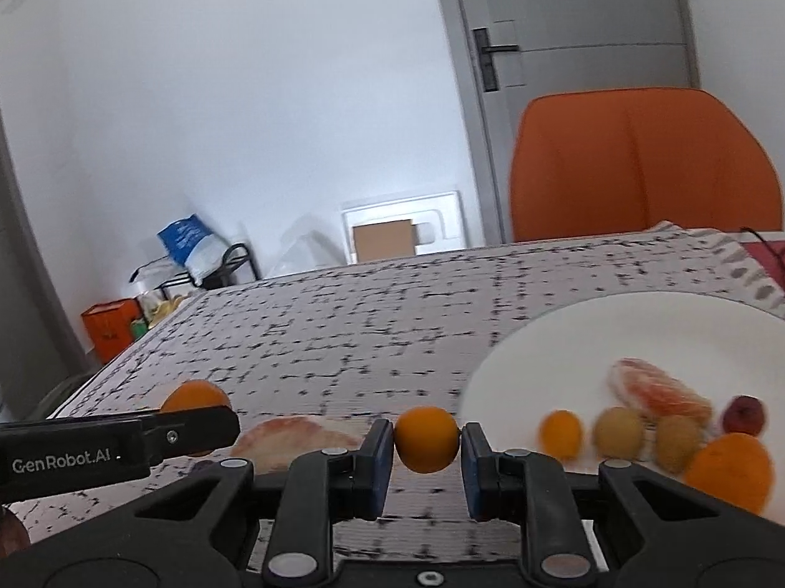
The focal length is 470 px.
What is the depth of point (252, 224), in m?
1.85
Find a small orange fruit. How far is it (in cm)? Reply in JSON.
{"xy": [426, 439], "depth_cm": 12.9}
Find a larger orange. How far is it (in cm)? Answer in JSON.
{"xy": [728, 470], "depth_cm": 14.6}
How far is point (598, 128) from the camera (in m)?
0.67
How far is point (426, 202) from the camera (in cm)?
168.2
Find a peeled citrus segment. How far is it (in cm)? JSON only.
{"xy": [656, 392], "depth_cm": 21.5}
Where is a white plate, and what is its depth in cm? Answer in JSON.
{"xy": [542, 357], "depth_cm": 26.3}
